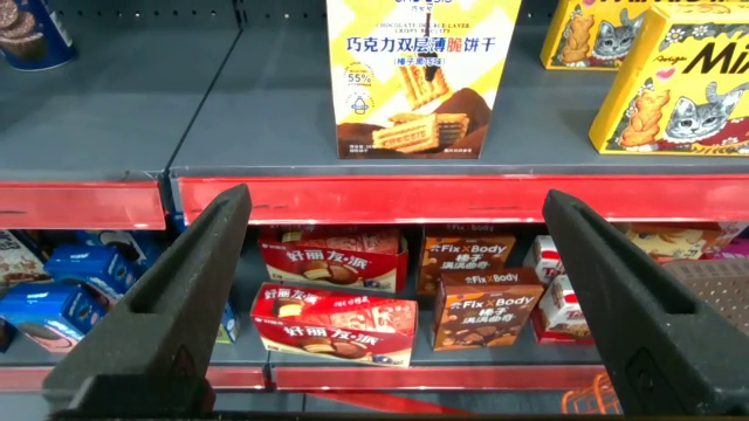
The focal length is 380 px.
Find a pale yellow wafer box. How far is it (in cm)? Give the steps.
Position in the image: (417, 48)
Edge pixels: (331, 78), (499, 78)
Span in pixels = 499 - 331 = 168 px
Physical span ~ 10.6 cm
Depth = focal length * physical span / span in pixels = 380 * 10.6 / 168 = 24.0 cm
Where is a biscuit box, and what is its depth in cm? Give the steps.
Position in the image: (352, 328)
Edge pixels: (250, 315), (413, 335)
Span in pixels = sqrt((413 - 250)**2 + (335 - 315)**2) = 164 px
Physical span ~ 22.3 cm
Depth = focal length * physical span / span in pixels = 380 * 22.3 / 164 = 51.7 cm
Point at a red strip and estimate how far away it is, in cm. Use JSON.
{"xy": [378, 399], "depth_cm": 60.3}
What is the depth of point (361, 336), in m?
0.517
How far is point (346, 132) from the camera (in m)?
0.267
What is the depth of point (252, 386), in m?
0.595
